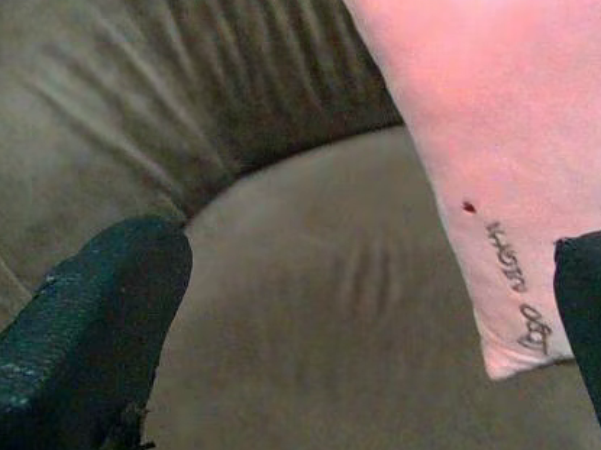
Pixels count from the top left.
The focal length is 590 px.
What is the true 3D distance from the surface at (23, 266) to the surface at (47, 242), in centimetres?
Somewhere around 3.1 cm.
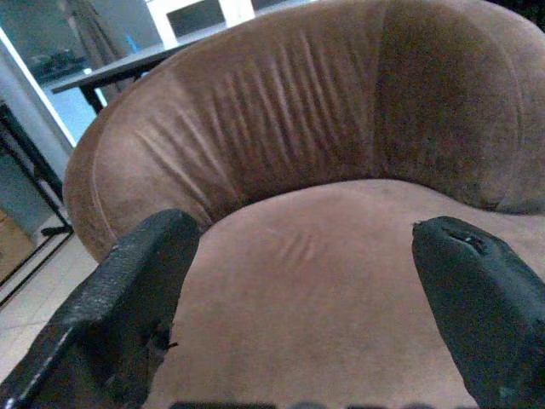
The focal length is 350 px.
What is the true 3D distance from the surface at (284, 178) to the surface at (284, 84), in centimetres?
Somewhere around 20.0 cm.
